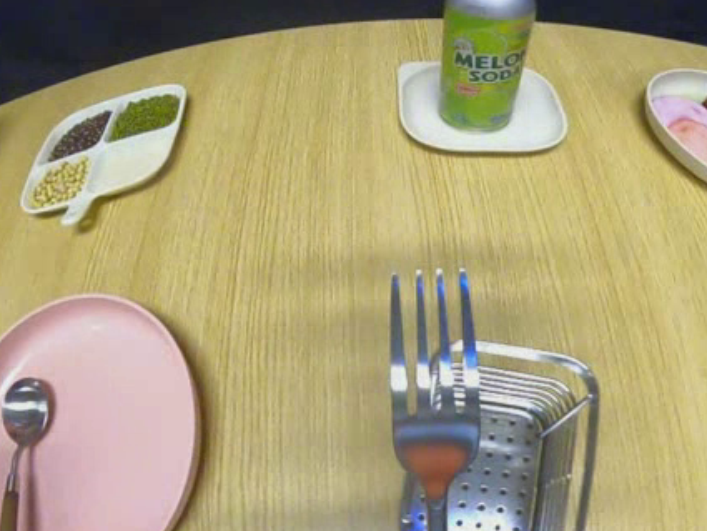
### How far away from the viewer does the metallic green bottle located at (488, 37) sit (centimetres)?
approx. 34 cm

### what depth is the round table located at (293, 265) at
I need it in centimetres.
approx. 38 cm

### Need the closer of the fork located at (435, 421) and the white divided dish located at (103, 152) to the camera.
the fork

